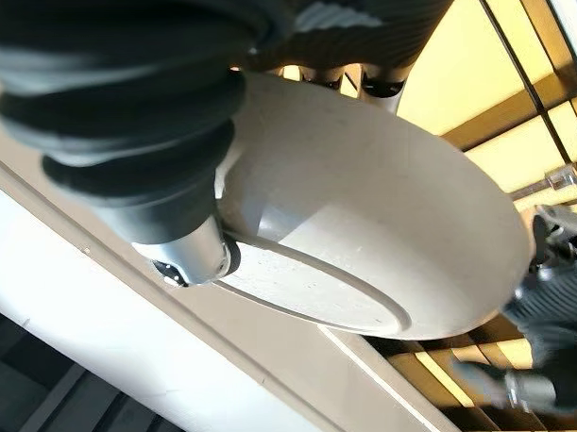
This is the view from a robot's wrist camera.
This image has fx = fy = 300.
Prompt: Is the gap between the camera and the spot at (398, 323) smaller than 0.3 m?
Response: yes

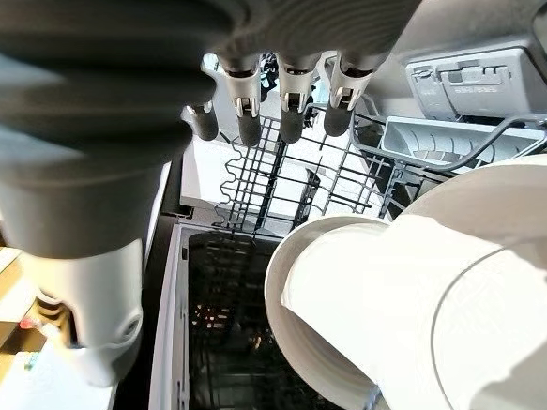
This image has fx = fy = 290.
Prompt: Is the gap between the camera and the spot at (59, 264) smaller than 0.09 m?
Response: yes

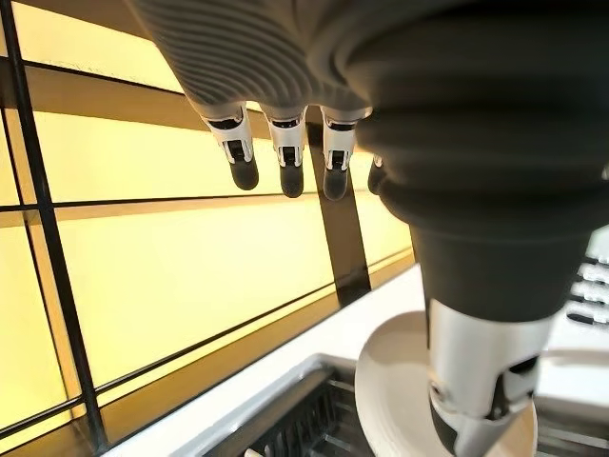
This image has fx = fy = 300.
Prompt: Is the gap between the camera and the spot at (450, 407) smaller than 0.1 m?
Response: yes

